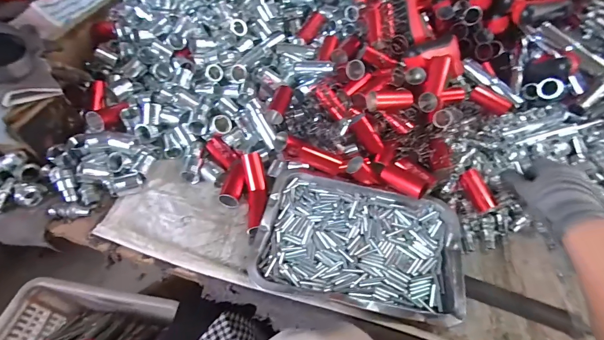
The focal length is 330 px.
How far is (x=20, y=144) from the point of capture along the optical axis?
453 mm

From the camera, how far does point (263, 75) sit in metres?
0.558

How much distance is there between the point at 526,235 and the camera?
1.559 ft

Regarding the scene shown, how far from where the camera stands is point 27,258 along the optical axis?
3.634ft

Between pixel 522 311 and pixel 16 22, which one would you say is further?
pixel 16 22

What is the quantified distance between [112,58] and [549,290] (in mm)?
740

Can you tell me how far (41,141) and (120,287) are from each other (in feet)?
2.111

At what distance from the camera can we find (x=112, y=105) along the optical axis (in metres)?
0.546

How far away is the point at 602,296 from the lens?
311mm

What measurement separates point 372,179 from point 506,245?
209mm

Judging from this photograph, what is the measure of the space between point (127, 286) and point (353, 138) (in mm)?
837

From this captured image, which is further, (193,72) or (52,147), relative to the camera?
(193,72)

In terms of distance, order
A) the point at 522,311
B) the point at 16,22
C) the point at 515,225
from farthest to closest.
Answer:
1. the point at 16,22
2. the point at 515,225
3. the point at 522,311

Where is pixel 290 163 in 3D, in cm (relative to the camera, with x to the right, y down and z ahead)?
(-1.8, -1.1, 51.4)

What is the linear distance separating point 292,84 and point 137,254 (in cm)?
36.1

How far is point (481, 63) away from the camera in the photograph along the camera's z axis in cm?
62.0

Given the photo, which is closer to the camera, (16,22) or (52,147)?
(52,147)

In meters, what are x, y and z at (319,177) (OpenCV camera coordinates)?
(0.026, 0.011, 0.488)

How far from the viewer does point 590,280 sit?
0.325 meters

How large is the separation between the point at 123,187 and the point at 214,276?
191mm

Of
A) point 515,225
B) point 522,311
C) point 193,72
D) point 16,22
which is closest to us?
point 522,311

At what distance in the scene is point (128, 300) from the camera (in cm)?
74.6

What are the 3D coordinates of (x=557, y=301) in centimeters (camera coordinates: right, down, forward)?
(32.4, 16.7, 41.8)
